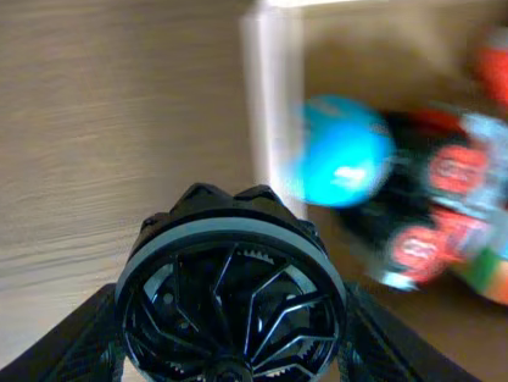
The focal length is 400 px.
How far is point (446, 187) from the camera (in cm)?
18.8
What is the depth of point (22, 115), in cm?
23.6
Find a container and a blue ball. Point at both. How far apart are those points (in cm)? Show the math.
Container: pixel (374, 42), depth ≈ 22.9 cm
Blue ball: pixel (339, 170), depth ≈ 18.9 cm
Offset in the image plane ≈ 8.0 cm
Depth offset = 22.9 - 18.9 = 4.0 cm
Total distance = √(offset in the image plane² + depth offset²) = √(8.0² + 4.0²) = 8.9 cm
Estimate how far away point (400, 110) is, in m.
0.241
